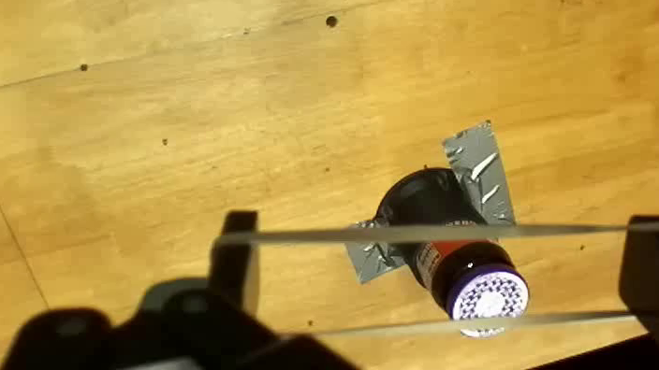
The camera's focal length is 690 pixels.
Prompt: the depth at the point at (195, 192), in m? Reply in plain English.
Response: The camera is separated from the point at (195, 192) by 0.597 m.

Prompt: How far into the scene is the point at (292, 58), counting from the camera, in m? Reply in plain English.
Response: Relative to the camera, the point at (292, 58) sits at a depth of 0.555 m.

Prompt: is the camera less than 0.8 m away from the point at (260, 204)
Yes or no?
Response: yes

